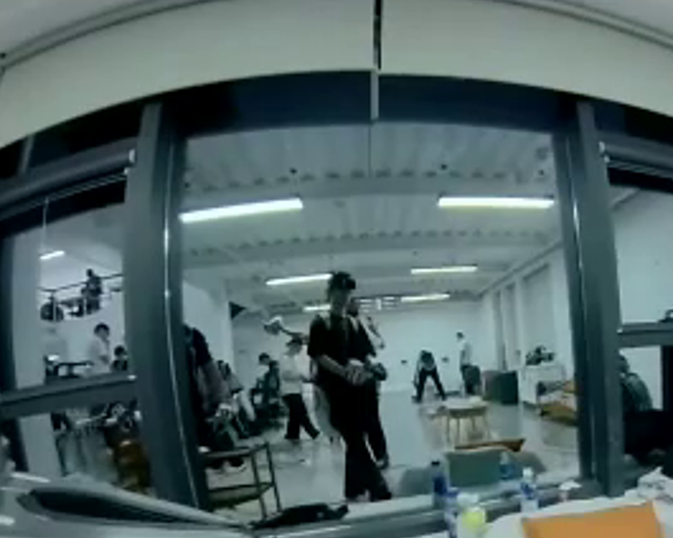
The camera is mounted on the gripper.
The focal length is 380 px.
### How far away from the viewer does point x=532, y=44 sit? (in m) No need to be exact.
1.5

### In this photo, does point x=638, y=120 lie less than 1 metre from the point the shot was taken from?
No

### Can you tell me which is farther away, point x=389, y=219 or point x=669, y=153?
point x=389, y=219

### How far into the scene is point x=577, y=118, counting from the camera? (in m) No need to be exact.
1.4

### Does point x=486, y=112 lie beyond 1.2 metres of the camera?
Yes

